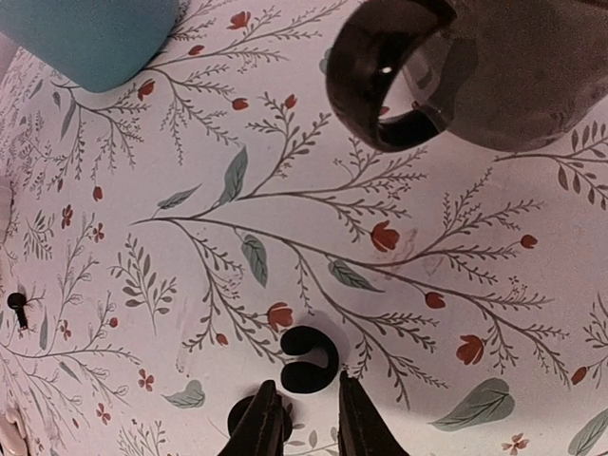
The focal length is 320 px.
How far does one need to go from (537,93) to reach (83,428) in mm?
292

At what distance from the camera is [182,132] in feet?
0.54

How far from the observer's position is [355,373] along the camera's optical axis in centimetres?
11.7

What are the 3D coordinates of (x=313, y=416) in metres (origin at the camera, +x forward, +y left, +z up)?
(0.118, -0.004, -0.079)

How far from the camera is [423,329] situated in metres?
0.11

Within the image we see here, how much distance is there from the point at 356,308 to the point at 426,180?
57 millimetres

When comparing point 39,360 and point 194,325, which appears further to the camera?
point 39,360

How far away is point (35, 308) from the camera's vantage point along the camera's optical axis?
187 mm

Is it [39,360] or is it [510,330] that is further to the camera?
[39,360]

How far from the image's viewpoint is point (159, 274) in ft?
0.50

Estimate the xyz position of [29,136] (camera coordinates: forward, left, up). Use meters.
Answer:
(0.235, 0.277, 0.090)

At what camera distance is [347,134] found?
0.442 feet

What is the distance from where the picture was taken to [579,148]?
102mm

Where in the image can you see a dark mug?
(399, 76)

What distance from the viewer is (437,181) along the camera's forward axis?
12.0 cm

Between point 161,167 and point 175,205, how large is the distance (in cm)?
2.6

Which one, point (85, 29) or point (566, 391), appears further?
point (85, 29)

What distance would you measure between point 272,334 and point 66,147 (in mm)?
217
